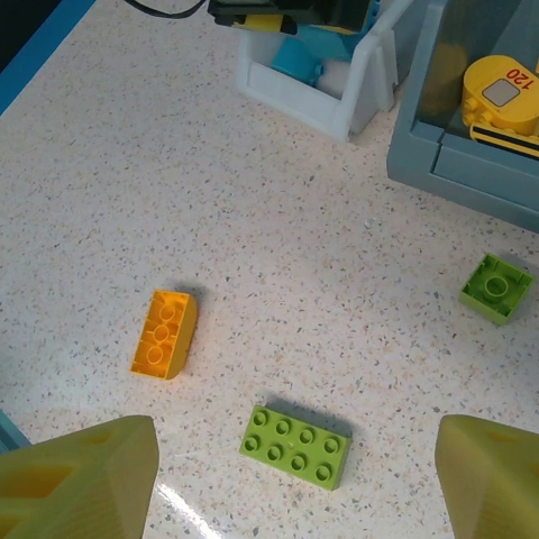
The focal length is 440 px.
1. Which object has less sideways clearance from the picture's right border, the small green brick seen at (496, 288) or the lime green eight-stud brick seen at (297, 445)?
the small green brick
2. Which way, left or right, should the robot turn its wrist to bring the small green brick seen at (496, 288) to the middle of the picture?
right
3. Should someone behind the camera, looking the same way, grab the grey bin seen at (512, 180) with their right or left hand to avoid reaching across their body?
right
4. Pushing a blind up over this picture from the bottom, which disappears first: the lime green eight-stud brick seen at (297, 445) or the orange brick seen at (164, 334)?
the lime green eight-stud brick
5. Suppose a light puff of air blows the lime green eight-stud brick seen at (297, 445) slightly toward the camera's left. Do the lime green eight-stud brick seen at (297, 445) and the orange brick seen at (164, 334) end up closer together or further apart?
closer together
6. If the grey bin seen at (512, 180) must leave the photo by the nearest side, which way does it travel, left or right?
right
